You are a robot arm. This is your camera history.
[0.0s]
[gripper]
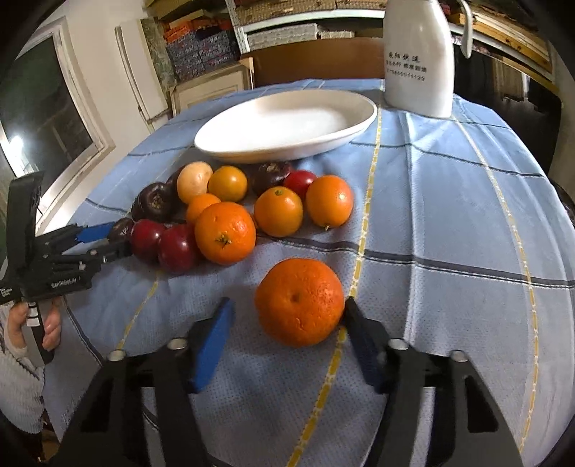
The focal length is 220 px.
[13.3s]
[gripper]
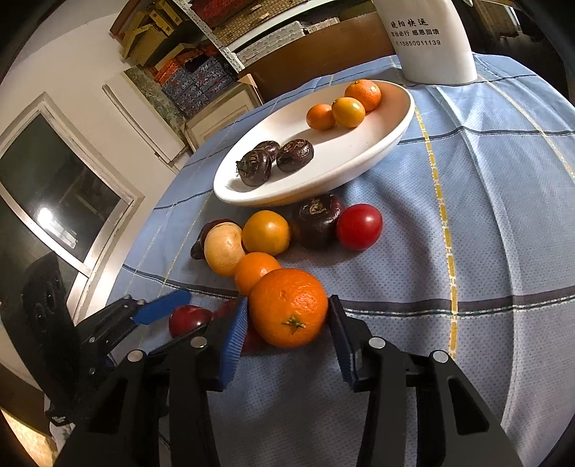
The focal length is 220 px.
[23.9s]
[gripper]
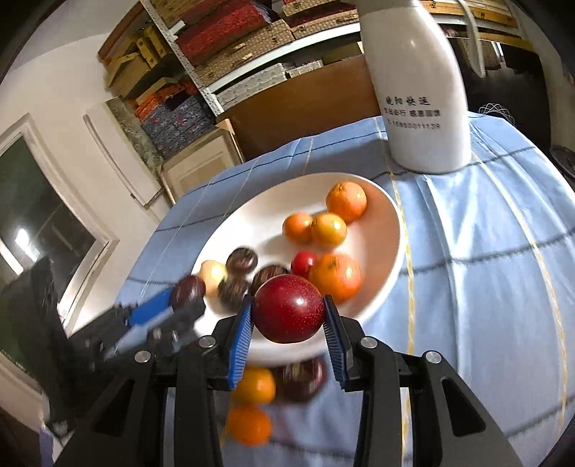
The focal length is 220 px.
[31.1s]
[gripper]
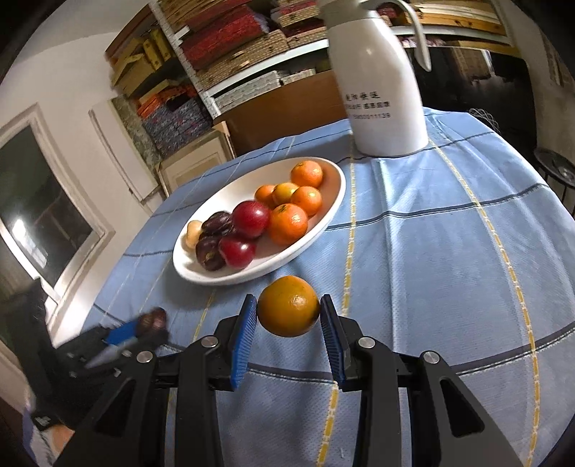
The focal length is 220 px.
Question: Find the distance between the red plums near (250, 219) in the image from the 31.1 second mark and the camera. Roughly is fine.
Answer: 21 centimeters

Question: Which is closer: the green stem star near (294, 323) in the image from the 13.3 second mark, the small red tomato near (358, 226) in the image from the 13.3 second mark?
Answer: the green stem star

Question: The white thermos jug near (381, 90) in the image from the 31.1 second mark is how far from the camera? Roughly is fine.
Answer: 24 centimeters

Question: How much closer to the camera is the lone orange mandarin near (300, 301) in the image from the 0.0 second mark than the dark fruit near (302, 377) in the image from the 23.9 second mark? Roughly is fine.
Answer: 5 centimeters

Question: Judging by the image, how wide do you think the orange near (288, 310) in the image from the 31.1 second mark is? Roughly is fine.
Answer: 3 centimeters

